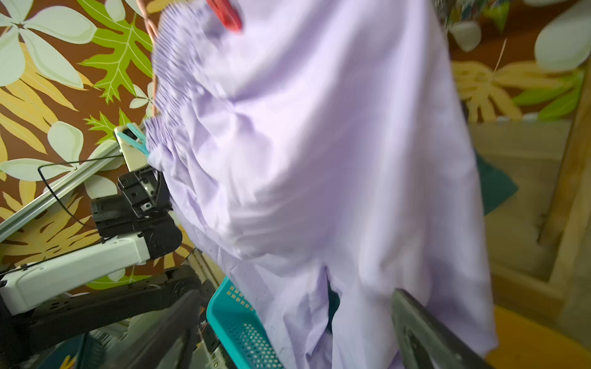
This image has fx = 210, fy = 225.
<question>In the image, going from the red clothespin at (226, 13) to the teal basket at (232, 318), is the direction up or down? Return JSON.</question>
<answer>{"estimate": "down"}</answer>
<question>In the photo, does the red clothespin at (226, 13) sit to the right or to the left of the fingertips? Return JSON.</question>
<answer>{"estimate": "left"}</answer>
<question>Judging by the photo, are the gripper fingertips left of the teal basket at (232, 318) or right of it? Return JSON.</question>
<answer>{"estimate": "right"}</answer>
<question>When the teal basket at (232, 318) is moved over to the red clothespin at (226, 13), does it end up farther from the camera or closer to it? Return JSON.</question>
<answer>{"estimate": "closer"}</answer>
